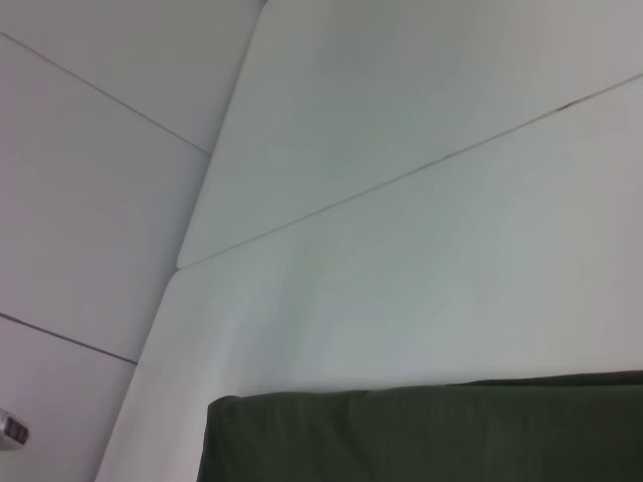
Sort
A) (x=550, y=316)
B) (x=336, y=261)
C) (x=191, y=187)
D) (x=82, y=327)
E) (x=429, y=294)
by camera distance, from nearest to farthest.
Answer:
(x=550, y=316) → (x=429, y=294) → (x=336, y=261) → (x=82, y=327) → (x=191, y=187)

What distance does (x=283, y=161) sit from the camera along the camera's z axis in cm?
84.5

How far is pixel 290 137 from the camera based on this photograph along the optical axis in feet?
2.83

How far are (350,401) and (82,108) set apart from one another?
0.76 meters

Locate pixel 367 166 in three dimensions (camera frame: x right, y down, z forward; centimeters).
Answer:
(4.3, -8.4, 65.5)

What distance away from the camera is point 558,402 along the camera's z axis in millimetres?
347

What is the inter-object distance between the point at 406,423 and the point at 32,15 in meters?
0.92

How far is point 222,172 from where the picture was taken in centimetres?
104.5

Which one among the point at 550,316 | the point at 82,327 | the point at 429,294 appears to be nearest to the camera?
the point at 550,316

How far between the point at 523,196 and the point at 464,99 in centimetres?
15.2

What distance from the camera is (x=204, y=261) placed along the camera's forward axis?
0.94 m

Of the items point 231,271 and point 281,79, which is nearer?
point 231,271

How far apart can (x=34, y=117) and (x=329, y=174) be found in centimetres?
53.7

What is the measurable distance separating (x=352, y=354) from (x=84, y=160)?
67.7cm

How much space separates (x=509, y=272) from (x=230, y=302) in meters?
0.45

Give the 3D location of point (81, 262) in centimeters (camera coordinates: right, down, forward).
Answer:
(-39.0, 2.9, 97.3)

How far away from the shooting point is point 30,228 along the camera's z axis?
0.93m

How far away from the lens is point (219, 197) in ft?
3.30

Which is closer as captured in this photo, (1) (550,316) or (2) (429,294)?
(1) (550,316)

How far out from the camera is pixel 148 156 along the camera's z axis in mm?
1076

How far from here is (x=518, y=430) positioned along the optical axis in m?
0.36

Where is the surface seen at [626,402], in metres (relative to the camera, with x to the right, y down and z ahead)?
(0.154, 0.081, 0.316)

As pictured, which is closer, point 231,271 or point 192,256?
point 231,271
